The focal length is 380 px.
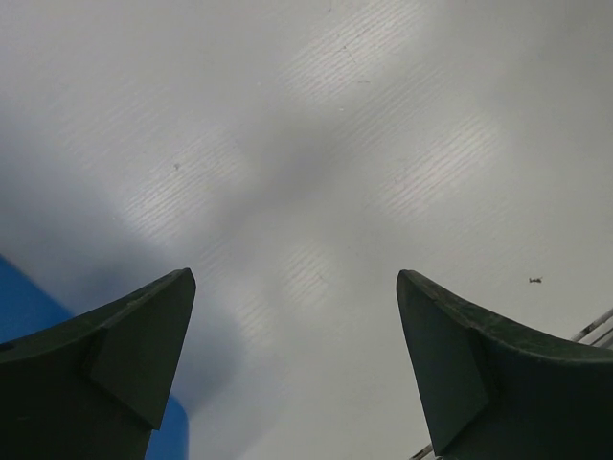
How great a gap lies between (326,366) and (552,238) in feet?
0.707

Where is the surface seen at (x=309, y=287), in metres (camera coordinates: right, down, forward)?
(0.001, 0.040, 0.284)

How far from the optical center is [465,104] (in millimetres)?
273

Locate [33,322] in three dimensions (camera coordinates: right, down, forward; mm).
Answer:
(-170, 55, 227)

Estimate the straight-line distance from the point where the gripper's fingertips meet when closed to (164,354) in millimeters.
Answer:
56

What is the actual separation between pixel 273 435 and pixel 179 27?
1.025 ft

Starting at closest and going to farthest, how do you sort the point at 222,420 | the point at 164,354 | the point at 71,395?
the point at 71,395 < the point at 164,354 < the point at 222,420

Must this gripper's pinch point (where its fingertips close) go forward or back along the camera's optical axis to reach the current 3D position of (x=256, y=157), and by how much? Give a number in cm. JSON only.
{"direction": "forward", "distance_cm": 11.1}

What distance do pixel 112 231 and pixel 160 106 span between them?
0.091m

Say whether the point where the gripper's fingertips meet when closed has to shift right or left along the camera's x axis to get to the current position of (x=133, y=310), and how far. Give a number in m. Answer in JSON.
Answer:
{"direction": "left", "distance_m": 0.041}

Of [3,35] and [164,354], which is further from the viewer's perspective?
[3,35]

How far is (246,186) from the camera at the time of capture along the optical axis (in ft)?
0.864

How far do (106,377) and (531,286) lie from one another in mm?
328

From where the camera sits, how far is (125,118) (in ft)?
0.800

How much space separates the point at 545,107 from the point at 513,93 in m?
0.030

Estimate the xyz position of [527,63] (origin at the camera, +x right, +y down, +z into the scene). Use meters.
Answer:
(0.164, -0.127, 0.274)

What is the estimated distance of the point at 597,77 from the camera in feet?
0.929

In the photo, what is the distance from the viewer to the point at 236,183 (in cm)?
26.2

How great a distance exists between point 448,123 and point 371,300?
147mm

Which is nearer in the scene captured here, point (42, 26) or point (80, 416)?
point (80, 416)

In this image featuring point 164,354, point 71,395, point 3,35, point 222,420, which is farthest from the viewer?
point 222,420

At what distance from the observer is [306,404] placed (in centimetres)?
30.3

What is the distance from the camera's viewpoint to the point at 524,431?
6.5 cm

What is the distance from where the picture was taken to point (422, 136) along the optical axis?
0.273 metres

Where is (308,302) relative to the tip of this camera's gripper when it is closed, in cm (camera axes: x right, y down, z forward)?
(0.7, 3.6, 13.7)

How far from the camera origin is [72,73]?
235 mm

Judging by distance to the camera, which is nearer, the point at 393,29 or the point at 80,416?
the point at 80,416
